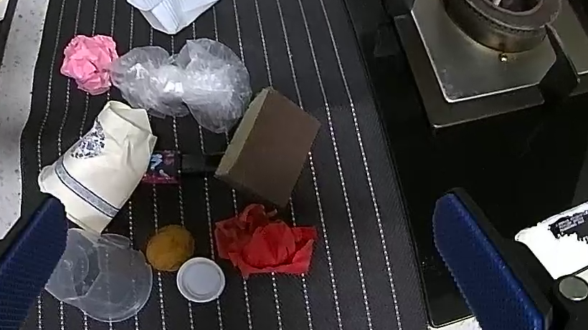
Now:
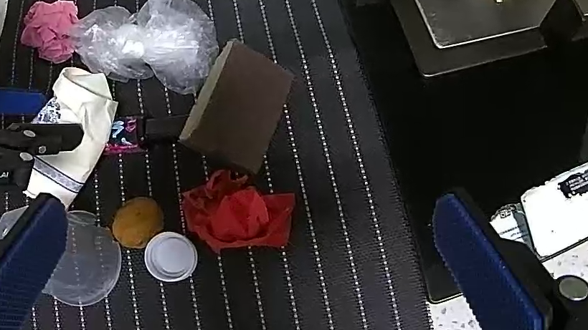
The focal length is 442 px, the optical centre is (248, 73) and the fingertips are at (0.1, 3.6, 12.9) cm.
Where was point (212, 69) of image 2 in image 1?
[247, 112]
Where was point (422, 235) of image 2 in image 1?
[427, 268]
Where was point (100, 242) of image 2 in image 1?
[133, 264]
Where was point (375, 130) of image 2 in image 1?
[389, 175]
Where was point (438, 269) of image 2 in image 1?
[441, 299]
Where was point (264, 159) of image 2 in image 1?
[289, 196]
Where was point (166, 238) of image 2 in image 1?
[196, 263]
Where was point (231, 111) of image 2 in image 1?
[263, 153]
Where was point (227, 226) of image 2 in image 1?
[259, 254]
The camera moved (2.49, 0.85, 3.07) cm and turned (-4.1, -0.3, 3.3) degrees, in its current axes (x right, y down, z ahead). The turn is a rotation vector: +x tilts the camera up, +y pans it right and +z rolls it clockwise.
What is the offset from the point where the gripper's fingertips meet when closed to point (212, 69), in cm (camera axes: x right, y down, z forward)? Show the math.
In image 1: (247, 112)
Lens distortion: small
Without the rotation = (247, 112) rotated by (4.1, 0.3, -3.3) degrees = (251, 80)
Parallax in x = 251 - 212 = 39 px
Pixels from centre = 251 - 248 = 3 px
Depth = (focal length × move right - pixels from centre × move ahead) / parallax = (442 × 2.49 - 3 × 3.07) / 39 = (1100.58 - 9.21) / 39 = 1091.37 / 39 = 28.0 cm
Right of the camera = (x - centre x) × depth / focal length = (212 - 248) × 28.0 / 442 = -2.3 cm
Down from the camera = (y - centre y) × depth / focal length = (69 - 73) × 28.0 / 442 = -0.3 cm
Offset = (right, down, depth) - fingertips = (-2.3, -0.3, 28.0) - (0.1, 3.6, 12.9) = (-2.4, -3.9, 15.1) cm
Between the fingers? no
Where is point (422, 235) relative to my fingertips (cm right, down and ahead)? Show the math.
In image 1: (427, 268)
Lens distortion: too large to triangulate
Depth by eye ≈ 24.6 cm
Right of the camera ≈ 10.9 cm
Down from the camera ≈ 10.1 cm
Offset = (right, down, depth) - fingertips = (10.9, 10.1, 24.6) - (0.1, 3.6, 12.9) = (10.8, 6.5, 11.7) cm
Between the fingers? no
